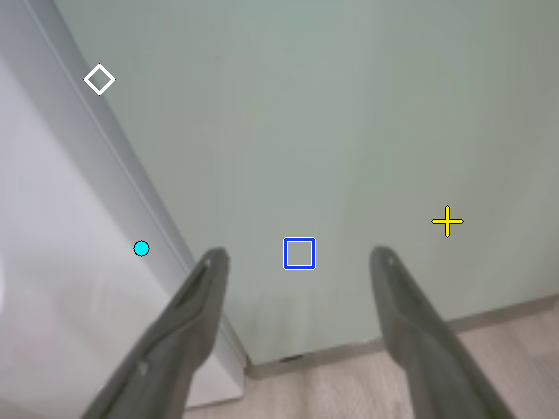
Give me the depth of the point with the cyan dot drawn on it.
It's 11.9 in away.
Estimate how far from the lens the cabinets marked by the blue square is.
I'd estimate 13.3 in.
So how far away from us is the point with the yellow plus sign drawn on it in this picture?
Looks like 13.1 in.
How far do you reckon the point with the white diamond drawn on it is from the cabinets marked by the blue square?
Around 8.2 in.
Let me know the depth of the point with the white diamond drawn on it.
Roughly 8.9 in from the viewpoint.
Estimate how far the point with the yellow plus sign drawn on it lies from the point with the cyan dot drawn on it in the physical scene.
About 10.9 in.
